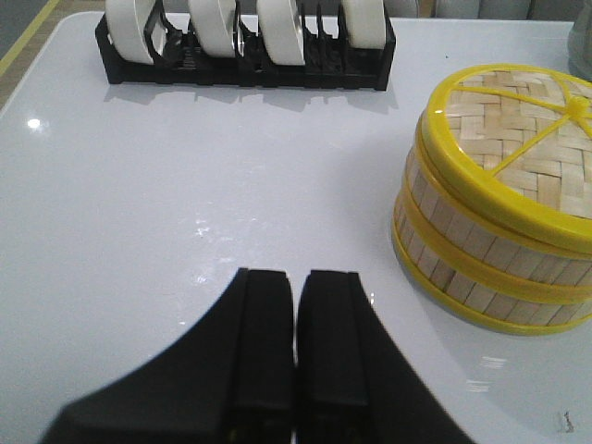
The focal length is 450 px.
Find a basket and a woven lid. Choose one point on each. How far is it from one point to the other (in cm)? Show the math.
Basket: pixel (492, 221), depth: about 33.8 cm
Woven lid: pixel (506, 129), depth: about 36.4 cm
Gap across the image: about 7.6 cm
Depth gap = 36.4 - 33.8 = 2.6 cm
Distance = sqrt(gap across the image^2 + depth gap^2) = sqrt(7.6^2 + 2.6^2) = 8.0 cm
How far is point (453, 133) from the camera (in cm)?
36.8
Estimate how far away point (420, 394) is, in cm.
7.5
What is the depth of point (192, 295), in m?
0.426
